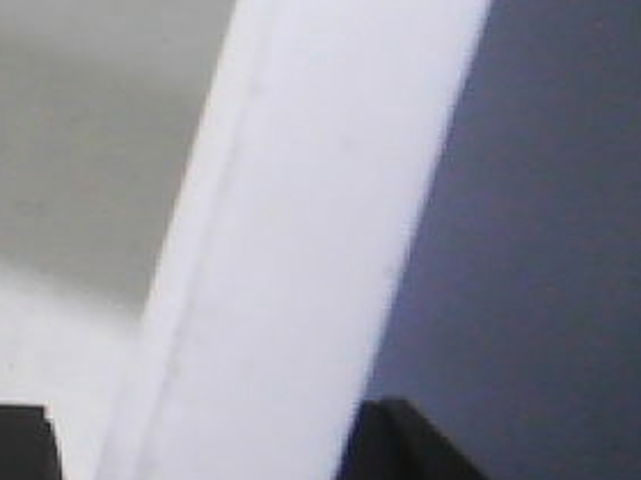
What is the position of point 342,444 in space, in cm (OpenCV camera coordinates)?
(0.2, 1.6, 8.8)

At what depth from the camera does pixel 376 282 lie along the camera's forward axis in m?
0.087

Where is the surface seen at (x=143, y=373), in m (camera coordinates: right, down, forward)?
(-0.013, 0.010, 0.086)

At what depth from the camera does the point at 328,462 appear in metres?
0.088

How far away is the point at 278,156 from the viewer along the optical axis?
0.084 metres

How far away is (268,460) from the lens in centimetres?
8.7

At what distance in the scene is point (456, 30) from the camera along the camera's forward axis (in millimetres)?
86

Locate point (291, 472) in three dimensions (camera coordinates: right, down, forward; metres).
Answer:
(-0.002, 0.018, 0.087)

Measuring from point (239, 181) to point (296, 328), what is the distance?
0.039 ft

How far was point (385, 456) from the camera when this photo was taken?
0.339ft

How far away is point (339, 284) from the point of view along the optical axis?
87 mm

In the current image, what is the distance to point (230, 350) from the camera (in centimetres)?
8.5

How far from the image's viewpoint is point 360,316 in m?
0.087
